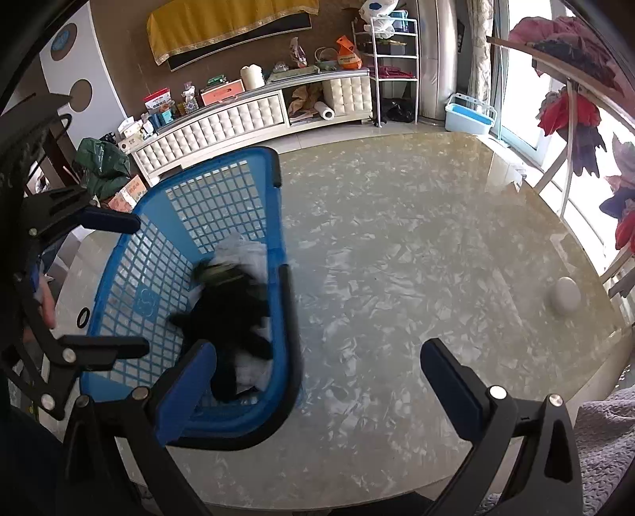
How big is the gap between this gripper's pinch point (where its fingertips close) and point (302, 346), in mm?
106

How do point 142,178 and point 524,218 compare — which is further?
point 142,178

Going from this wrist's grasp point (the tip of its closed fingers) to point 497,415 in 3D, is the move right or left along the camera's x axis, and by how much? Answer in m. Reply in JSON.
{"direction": "right", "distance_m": 0.053}

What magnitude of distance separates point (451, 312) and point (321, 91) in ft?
5.919

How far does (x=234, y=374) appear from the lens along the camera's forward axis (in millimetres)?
199

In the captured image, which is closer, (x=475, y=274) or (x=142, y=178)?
(x=475, y=274)

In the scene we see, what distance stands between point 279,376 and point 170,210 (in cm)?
24.9

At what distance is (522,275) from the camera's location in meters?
0.228

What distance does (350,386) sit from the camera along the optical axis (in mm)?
198

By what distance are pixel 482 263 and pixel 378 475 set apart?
25.6 centimetres

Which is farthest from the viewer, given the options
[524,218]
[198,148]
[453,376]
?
[198,148]

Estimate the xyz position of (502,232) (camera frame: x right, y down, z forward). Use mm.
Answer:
(257, -53, 270)

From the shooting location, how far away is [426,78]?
114.1cm

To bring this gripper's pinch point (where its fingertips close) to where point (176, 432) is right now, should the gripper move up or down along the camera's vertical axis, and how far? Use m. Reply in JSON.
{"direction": "down", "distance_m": 0.019}

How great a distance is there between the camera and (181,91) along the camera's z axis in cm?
108.5

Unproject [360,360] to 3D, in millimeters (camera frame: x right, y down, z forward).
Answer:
(38, 83, 211)

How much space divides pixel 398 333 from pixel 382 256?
0.311ft

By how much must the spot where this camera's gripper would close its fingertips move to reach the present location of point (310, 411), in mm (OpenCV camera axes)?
(-10, 88, 60)

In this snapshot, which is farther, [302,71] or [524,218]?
[302,71]

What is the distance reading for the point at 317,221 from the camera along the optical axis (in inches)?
12.76

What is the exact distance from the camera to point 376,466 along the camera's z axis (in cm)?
15.1

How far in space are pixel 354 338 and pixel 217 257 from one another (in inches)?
6.65

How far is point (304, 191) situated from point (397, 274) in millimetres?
200

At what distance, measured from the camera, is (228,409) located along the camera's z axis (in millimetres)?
192

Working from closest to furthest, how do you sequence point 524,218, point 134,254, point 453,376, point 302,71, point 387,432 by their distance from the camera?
1. point 453,376
2. point 387,432
3. point 134,254
4. point 524,218
5. point 302,71

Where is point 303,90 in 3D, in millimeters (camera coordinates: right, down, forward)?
(-118, -1254, 1358)

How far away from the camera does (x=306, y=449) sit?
169 mm
